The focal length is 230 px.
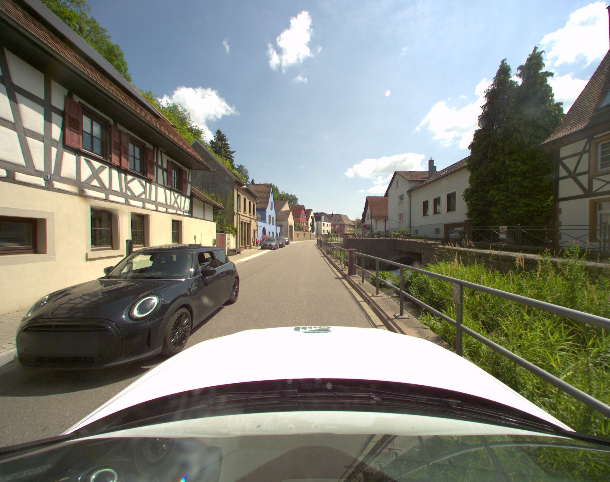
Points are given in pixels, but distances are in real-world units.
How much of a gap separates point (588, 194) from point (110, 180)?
63.0ft

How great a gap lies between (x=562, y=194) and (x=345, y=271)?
11.7 meters

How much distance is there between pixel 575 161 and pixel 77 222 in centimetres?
1949

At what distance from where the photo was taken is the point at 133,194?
8.09 m

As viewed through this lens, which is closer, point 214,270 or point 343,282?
point 214,270

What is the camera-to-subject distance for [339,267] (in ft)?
41.1

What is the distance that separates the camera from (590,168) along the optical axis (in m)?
10.3

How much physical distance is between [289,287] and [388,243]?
10.6 meters

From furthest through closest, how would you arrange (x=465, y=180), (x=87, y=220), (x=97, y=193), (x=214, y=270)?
(x=465, y=180), (x=97, y=193), (x=87, y=220), (x=214, y=270)

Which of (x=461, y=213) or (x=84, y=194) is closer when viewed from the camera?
(x=84, y=194)

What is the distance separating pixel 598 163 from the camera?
1021 centimetres

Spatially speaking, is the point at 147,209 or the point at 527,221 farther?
the point at 527,221

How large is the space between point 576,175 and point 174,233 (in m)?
19.7

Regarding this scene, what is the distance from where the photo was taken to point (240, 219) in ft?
78.4

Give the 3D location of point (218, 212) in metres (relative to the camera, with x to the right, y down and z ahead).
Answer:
(-7.90, -2.34, 19.77)

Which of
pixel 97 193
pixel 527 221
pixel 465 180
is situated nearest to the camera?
pixel 97 193

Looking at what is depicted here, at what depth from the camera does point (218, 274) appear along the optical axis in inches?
179

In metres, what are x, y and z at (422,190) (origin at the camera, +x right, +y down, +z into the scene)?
(13.78, -5.92, 27.81)

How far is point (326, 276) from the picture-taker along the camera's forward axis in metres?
9.85

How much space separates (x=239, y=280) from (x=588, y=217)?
50.4 ft

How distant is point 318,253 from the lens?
2418 cm

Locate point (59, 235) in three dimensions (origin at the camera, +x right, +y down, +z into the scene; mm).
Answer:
(-5643, -90, 5153)

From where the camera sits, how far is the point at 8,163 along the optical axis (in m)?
4.44
